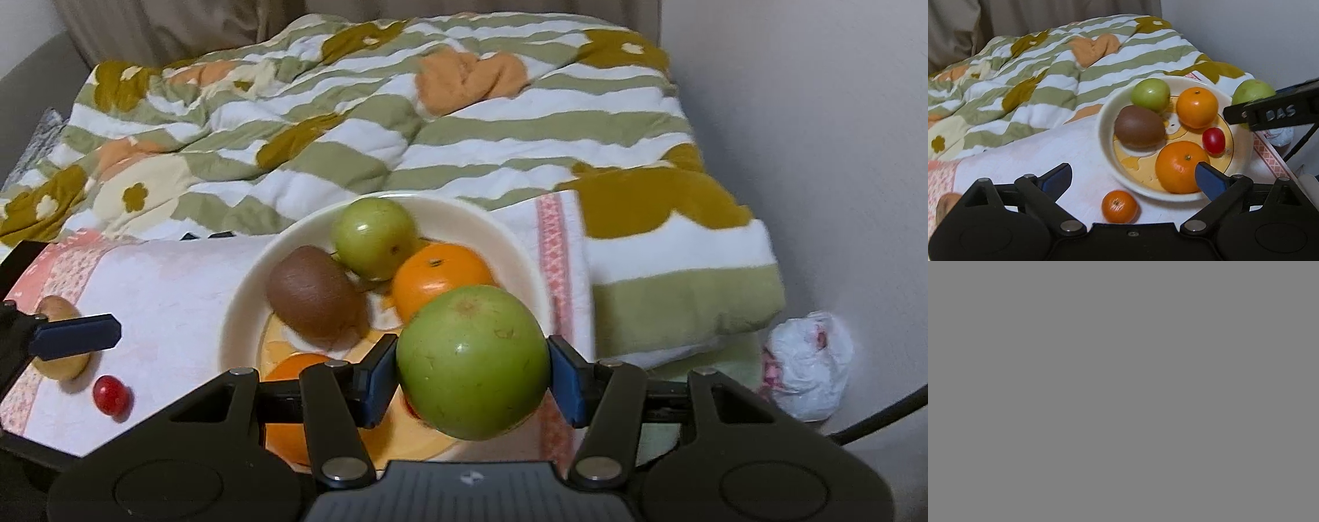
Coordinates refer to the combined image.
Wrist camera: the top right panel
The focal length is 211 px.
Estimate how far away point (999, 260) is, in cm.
3.8
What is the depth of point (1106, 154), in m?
0.233
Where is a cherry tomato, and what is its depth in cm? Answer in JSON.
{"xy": [1214, 140], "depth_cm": 24.2}
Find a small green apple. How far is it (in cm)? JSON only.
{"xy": [1151, 94], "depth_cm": 27.6}
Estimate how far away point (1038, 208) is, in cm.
7.1
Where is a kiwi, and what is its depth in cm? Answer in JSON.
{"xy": [1138, 128], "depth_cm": 24.9}
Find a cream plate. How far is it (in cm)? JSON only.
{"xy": [1106, 119], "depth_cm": 27.5}
